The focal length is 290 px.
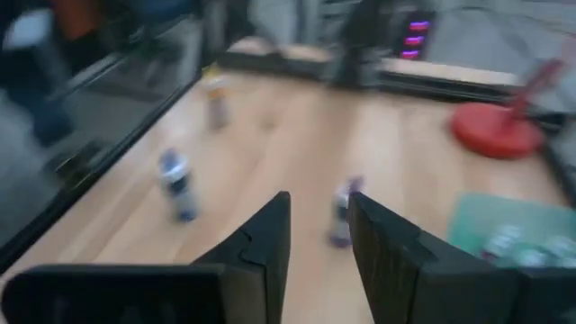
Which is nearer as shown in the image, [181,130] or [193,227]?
[193,227]

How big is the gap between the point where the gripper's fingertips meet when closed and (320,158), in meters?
0.404

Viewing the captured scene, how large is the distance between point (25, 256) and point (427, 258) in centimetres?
48.9

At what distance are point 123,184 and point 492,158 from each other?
62.8 cm

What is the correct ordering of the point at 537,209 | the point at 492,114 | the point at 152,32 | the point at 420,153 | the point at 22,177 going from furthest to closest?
the point at 152,32 → the point at 492,114 → the point at 420,153 → the point at 22,177 → the point at 537,209

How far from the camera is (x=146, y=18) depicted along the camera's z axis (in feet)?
2.575

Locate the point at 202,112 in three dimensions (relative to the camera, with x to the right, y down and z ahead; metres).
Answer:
(-0.173, -0.103, 0.607)

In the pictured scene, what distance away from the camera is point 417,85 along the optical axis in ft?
2.192

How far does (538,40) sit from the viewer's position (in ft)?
10.184

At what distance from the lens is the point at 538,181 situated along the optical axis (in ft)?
1.558

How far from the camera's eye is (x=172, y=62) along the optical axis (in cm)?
85.9

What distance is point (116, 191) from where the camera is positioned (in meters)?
0.452

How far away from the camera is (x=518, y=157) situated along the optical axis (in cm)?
51.0

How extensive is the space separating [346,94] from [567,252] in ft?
1.497

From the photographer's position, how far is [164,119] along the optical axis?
1.936ft

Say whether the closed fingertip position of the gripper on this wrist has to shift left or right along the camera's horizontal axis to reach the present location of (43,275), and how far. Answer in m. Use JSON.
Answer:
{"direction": "left", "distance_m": 0.040}

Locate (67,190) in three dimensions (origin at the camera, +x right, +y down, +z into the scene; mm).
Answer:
(-324, 42, 429)

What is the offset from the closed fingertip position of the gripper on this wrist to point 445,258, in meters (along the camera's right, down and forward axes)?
(0.023, 0.002, -0.048)

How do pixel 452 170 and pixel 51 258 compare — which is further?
pixel 452 170

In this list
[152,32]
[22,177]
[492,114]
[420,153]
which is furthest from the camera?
[152,32]

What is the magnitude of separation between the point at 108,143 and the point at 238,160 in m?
0.232

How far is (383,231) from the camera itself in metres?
0.074

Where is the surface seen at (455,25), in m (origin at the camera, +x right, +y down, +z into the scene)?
(2.009, -1.614, 3.432)

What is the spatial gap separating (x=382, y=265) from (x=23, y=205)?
0.523m

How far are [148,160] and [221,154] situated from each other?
0.413 feet

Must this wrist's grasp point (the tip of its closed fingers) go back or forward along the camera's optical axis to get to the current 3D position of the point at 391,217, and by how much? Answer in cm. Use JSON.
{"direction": "back", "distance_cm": 2.7}

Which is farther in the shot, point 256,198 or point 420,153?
point 420,153
